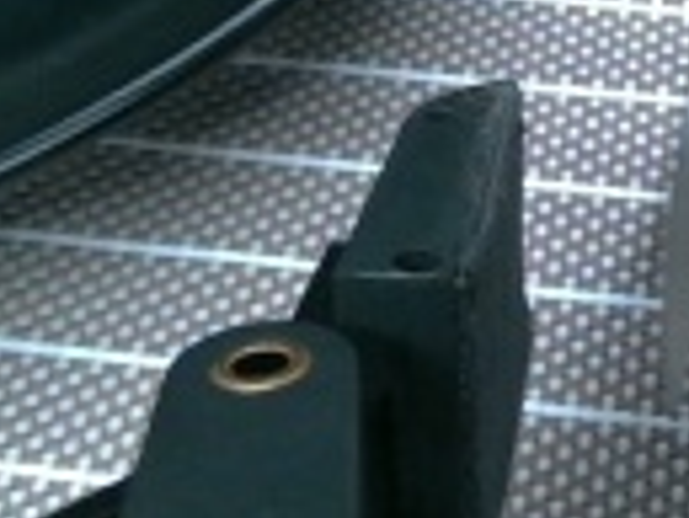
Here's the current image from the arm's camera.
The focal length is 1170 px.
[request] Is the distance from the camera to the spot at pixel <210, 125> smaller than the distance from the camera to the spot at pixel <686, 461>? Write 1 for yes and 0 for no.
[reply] 0
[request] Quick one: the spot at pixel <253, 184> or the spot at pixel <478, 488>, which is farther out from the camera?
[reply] The spot at pixel <253, 184>.
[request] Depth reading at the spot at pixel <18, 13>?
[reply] 14.2 cm.
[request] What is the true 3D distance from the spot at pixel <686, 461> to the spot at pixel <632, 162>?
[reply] 3.4 cm.
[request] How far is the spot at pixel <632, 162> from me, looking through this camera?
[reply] 13.0 cm.
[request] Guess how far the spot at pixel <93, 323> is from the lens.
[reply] 13.7 cm.
